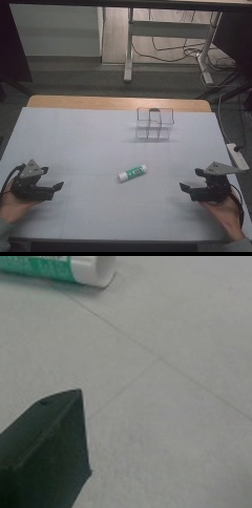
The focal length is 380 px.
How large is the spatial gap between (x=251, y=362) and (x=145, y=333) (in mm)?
56

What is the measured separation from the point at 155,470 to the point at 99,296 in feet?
0.361

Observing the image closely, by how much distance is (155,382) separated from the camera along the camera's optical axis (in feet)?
0.570

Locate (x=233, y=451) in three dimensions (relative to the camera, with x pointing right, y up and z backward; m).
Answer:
(0.043, -0.028, -0.146)

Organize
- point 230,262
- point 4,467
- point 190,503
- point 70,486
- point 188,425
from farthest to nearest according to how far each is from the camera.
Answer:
point 230,262 → point 188,425 → point 190,503 → point 70,486 → point 4,467

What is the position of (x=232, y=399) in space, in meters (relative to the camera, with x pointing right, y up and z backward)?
(0.047, -0.008, -0.161)

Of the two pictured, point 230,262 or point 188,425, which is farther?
point 230,262

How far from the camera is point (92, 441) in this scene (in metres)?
0.161

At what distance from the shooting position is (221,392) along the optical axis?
0.538ft

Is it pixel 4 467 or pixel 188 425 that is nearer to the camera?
pixel 4 467

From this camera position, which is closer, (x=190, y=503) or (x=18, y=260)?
(x=190, y=503)

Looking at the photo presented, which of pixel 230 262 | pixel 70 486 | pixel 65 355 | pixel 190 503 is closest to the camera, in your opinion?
pixel 70 486

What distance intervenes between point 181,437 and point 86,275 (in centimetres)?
10.5

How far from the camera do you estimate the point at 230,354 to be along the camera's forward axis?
6.93 inches

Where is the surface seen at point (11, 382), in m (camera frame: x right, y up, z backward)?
(-0.052, 0.000, -0.188)

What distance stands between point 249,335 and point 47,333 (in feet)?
0.338

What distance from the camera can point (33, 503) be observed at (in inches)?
2.84

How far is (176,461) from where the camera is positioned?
0.148 metres

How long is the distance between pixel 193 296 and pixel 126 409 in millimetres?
79

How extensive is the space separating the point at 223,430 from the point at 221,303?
0.077m

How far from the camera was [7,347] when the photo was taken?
20.3 centimetres

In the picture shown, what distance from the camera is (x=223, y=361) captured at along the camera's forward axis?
17.4 cm

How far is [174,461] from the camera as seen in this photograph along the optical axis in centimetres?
14.8
